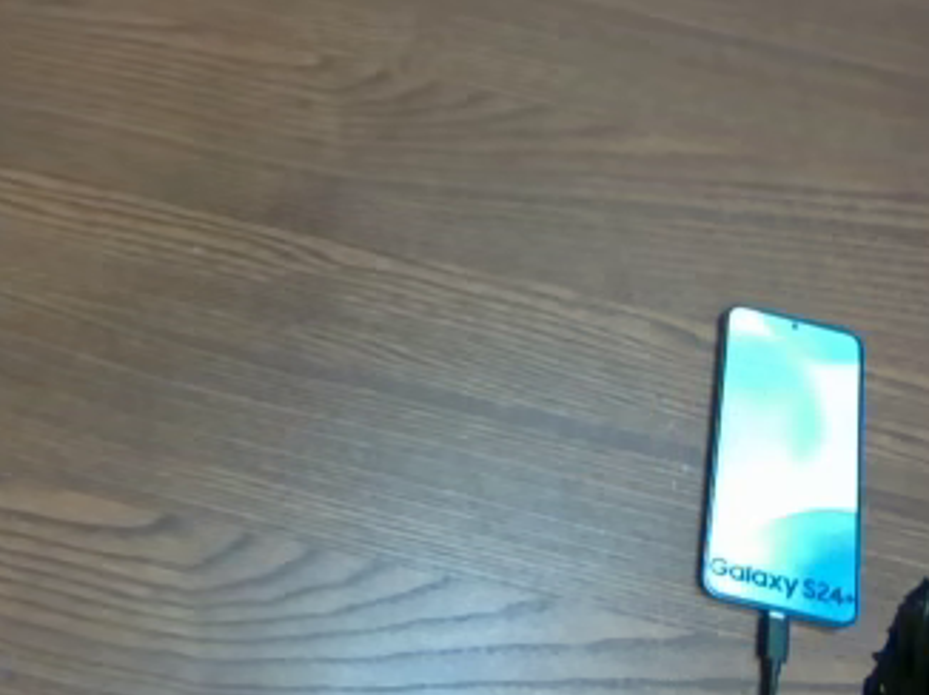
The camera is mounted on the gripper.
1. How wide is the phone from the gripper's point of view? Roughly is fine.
77 mm
